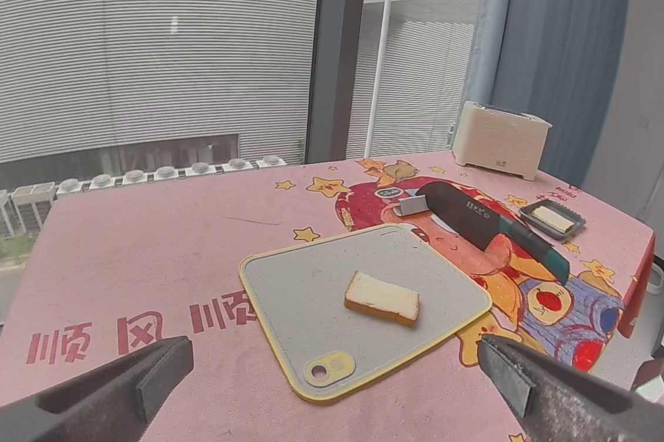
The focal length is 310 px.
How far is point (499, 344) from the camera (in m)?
0.082
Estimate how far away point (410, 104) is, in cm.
114.8
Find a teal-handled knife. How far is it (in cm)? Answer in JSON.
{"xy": [479, 223], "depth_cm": 43.1}
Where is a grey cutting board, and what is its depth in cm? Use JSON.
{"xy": [295, 286], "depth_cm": 33.1}
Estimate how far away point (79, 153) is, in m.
0.775
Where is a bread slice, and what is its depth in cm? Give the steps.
Position in the image: (369, 296)
Edges: (347, 287), (418, 311)
Size in the image = sqrt((418 - 347)^2 + (311 - 287)^2) = 75 px
Real size: about 7.9 cm
Distance = focal length * real size / size in the image = 310 * 7.9 / 75 = 32.7 cm
